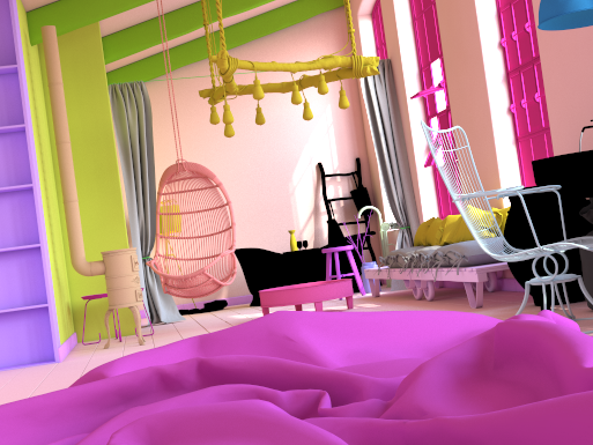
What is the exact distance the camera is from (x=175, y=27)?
451 inches

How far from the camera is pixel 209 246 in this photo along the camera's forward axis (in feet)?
44.6

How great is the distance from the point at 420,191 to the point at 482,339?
34.1 feet

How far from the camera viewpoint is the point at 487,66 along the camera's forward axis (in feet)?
30.2

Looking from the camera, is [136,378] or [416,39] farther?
[416,39]

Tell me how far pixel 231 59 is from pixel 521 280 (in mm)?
3171

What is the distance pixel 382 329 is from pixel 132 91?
995 cm

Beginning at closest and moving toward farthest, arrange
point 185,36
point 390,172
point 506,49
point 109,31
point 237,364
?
point 237,364, point 506,49, point 109,31, point 390,172, point 185,36

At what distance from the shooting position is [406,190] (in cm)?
1198

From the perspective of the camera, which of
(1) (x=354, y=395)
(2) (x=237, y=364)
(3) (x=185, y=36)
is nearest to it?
(1) (x=354, y=395)

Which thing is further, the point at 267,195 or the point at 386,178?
the point at 267,195

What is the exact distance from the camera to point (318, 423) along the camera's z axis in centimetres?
132

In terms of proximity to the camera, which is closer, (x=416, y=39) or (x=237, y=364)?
(x=237, y=364)

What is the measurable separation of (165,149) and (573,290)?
7.74 metres

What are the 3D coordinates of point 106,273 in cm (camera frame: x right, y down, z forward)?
(-162, 43, 873)

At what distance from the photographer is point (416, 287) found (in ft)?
30.8

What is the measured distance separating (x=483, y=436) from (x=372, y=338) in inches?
40.7

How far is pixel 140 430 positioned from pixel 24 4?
8266 millimetres

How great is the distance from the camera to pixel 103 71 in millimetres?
10256

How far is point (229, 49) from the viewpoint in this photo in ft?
44.9

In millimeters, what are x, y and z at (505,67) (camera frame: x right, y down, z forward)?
(1879, -1391, 9231)

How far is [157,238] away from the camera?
10.1m

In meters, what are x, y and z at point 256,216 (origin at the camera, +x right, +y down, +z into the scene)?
(-0.54, -0.08, 13.71)
